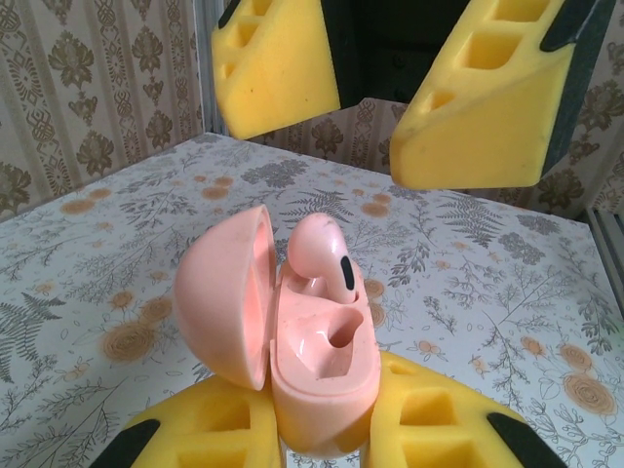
* **the point at (602, 276) depth:** 466 millimeters
* **the open case at pixel (317, 385) depth:** 63 millimeters
* **the point at (447, 174) depth:** 88 millimeters
